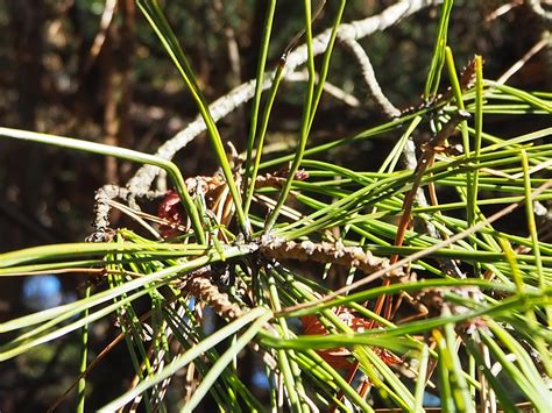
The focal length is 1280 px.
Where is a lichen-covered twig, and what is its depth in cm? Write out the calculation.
Pixel: (322, 254)
Opposite edges: (260, 244), (388, 263)
Size in the image = √((388 - 260)² + (263 - 244)²) = 129 px
Physical size ≈ 5.1 cm
Distance = focal length · physical size / size in the image = 1280 · 5.1 / 129 = 50.6 cm
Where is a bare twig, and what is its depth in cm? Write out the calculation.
Pixel: (369, 77)
Opposite edges: (344, 36), (393, 116)
Size in the image = √((393 - 344)² + (116 - 36)²) = 94 px
Physical size ≈ 5.2 cm
Distance = focal length · physical size / size in the image = 1280 · 5.2 / 94 = 70.8 cm
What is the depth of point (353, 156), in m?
0.986
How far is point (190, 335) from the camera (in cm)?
52.4
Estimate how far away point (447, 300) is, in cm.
45.1
